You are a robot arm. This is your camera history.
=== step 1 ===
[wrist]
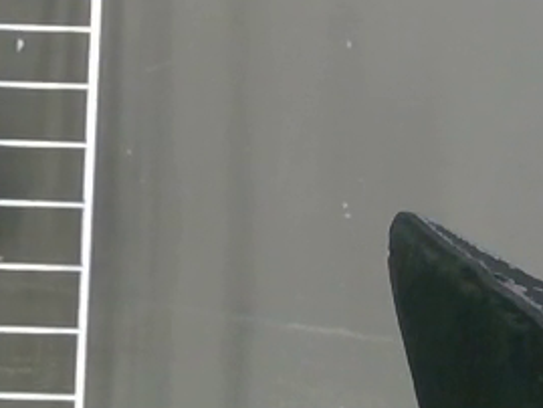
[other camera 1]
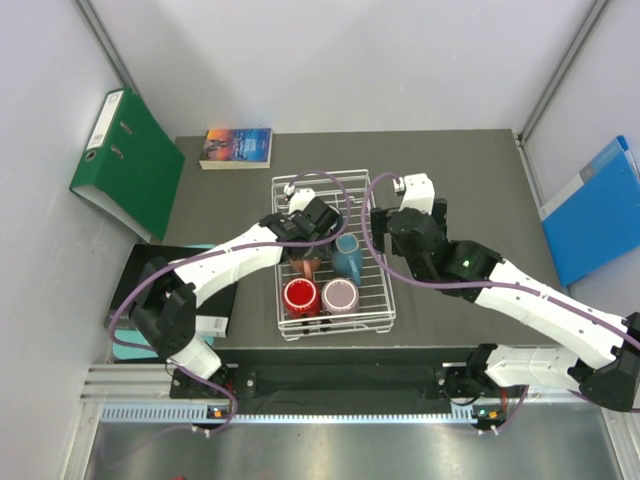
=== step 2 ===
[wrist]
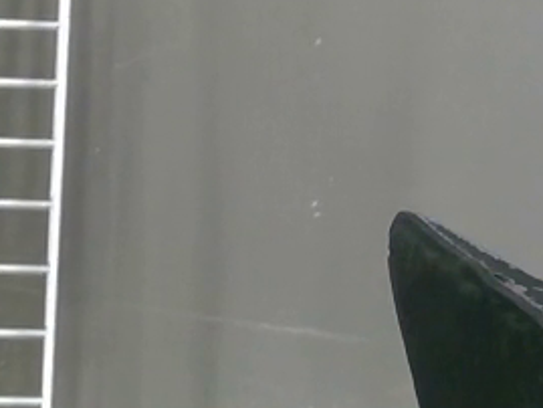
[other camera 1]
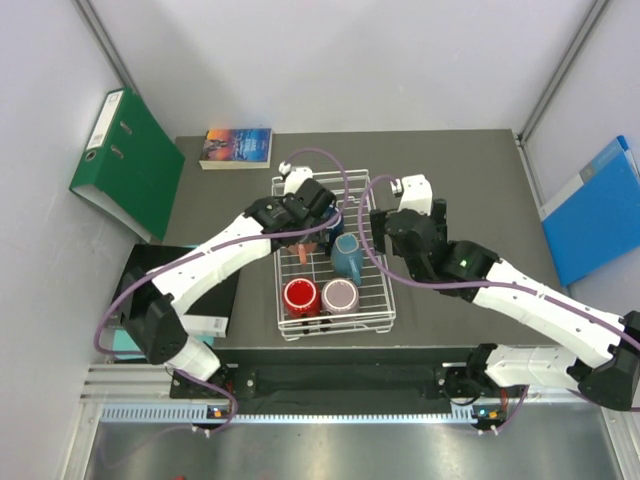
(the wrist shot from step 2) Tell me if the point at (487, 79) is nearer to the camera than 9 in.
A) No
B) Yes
A
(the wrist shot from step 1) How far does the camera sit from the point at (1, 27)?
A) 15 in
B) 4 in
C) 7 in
A
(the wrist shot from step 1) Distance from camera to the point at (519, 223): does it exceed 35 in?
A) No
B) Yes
A
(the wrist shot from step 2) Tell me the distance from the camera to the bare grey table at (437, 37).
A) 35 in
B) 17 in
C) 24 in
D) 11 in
B
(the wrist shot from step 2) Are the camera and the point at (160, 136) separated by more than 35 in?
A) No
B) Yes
A
